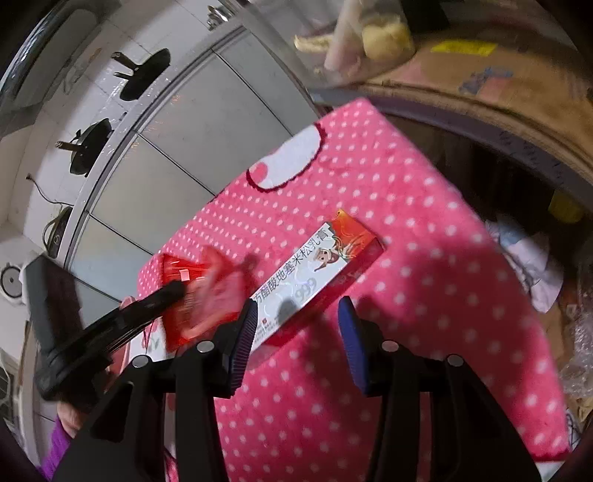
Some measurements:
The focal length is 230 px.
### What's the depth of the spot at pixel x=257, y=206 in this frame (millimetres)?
264 millimetres.

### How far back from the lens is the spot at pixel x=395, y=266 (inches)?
It's 5.5 inches away.

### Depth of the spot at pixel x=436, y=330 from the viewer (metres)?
0.103 metres.

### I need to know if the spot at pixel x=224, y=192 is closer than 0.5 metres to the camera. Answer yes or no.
yes

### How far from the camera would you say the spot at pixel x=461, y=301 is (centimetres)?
It's about 10.1 centimetres away.

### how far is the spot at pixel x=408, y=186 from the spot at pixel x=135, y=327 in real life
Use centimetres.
They're about 23.0 centimetres apart.

